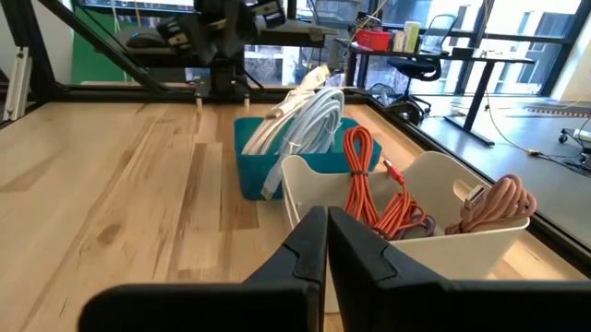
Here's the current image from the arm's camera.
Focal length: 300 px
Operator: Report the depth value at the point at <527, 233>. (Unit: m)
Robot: 0.36
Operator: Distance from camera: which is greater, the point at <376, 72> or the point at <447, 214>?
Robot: point at <376, 72>
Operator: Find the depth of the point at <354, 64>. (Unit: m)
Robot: 2.71
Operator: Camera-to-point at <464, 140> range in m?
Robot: 3.07
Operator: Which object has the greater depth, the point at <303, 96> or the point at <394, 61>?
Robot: point at <394, 61>
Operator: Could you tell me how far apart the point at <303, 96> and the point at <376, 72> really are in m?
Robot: 3.62
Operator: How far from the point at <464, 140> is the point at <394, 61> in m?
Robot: 1.15
